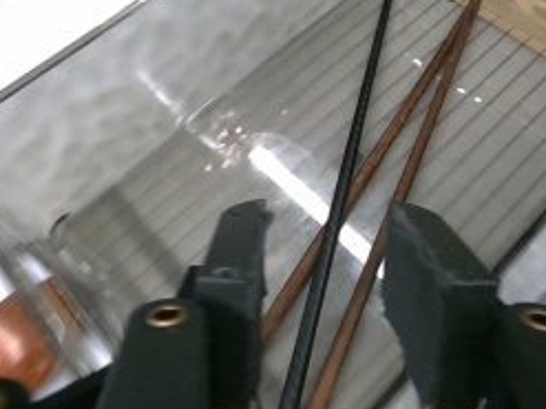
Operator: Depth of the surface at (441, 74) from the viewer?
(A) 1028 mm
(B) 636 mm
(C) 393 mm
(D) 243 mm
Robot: D
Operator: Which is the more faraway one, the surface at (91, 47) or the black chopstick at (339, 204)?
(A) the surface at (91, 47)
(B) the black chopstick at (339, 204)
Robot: B
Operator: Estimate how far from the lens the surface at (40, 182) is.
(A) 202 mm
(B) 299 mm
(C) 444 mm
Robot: A
